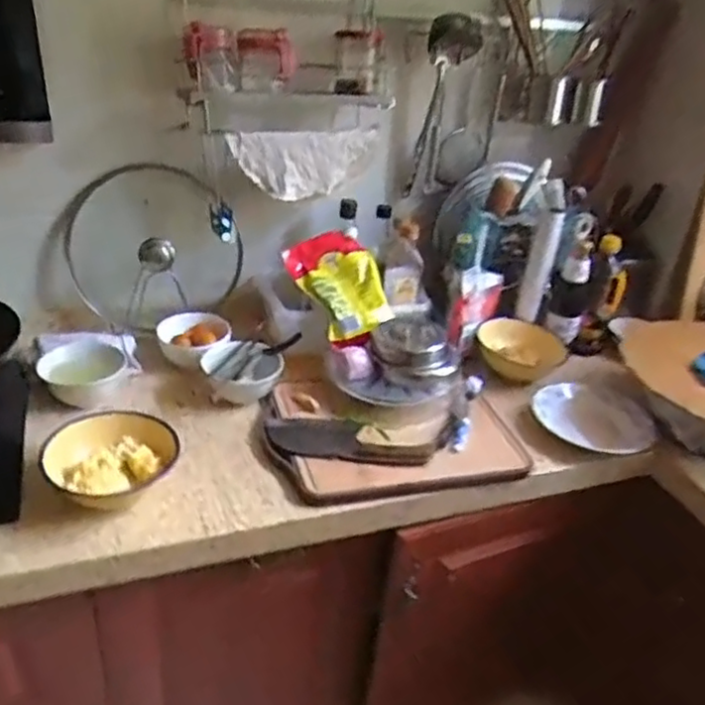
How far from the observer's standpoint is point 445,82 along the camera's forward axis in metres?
1.224

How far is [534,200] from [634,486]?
1.874ft

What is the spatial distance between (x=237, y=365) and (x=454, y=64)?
2.152 feet

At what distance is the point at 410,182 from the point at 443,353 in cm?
38.7

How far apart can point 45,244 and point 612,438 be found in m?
1.019

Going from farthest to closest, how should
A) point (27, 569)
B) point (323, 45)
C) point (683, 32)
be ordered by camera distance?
point (683, 32) > point (323, 45) > point (27, 569)

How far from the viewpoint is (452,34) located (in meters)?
1.144

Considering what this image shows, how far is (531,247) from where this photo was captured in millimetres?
1282

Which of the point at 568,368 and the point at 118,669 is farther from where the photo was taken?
the point at 568,368

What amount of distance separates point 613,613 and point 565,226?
2.221ft

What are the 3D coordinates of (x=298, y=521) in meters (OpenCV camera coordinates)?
(-0.073, 0.230, 0.926)

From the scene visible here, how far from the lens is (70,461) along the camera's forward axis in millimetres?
905

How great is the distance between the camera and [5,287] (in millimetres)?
1219

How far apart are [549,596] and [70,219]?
3.454 ft

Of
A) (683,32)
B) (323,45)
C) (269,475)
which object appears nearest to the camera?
(269,475)

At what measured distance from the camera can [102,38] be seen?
41.34 inches

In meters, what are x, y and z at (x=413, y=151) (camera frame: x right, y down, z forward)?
(0.116, -0.380, 1.289)

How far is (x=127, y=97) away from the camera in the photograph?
1.107 m

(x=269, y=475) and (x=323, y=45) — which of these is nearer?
(x=269, y=475)

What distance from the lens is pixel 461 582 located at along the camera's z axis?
1215 millimetres

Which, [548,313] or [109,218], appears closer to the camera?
[109,218]

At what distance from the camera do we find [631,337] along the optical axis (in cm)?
131.8

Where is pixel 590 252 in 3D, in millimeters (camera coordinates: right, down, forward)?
(445, -187, 1276)
